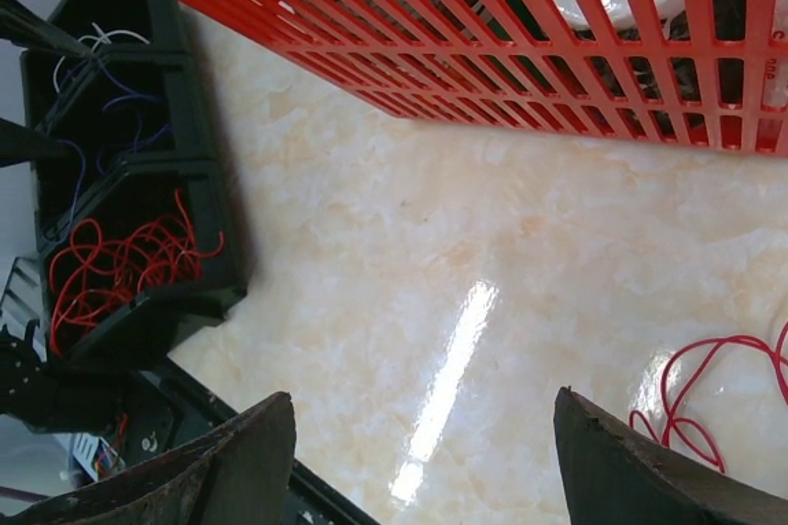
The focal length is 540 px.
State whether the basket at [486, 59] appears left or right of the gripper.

Right.

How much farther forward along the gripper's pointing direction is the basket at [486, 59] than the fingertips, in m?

0.150 m.

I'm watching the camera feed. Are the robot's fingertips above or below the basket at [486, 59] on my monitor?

Below.

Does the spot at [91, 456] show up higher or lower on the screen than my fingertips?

Lower.

